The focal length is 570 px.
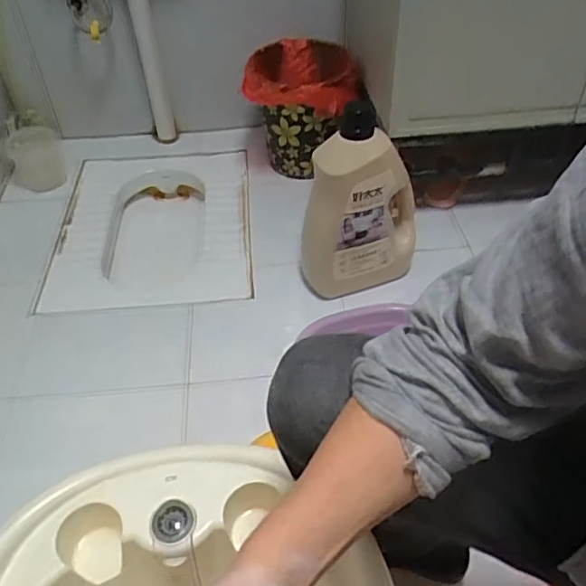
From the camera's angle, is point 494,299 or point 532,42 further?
point 532,42

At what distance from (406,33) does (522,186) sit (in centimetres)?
46.2

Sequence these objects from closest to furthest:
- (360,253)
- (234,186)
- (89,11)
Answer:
1. (360,253)
2. (89,11)
3. (234,186)

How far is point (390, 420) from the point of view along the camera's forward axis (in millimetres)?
333

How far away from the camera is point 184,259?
60.63 inches

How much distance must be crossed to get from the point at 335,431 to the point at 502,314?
0.119m

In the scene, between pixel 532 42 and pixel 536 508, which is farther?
pixel 532 42

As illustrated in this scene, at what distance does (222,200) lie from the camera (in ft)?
4.472

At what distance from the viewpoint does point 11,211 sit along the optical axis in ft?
4.126

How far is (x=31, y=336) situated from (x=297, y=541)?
0.963 m

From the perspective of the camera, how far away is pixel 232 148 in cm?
150.0

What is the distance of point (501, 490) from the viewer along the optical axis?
0.405 meters

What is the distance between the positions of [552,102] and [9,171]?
1.216 m

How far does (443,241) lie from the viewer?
48.67 inches

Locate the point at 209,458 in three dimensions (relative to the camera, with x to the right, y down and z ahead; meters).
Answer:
(-0.097, 0.191, 0.659)

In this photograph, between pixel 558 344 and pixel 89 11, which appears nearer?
pixel 558 344

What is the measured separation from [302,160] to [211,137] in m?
0.290

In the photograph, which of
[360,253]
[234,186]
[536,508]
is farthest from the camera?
[234,186]

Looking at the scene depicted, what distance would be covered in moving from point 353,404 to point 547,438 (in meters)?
0.144

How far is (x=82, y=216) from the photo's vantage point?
4.566 ft

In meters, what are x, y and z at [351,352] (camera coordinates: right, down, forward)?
(0.042, 0.043, 0.412)

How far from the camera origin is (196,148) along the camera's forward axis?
1.496 m

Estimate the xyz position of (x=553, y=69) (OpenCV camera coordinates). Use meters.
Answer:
(0.472, -0.405, 1.029)
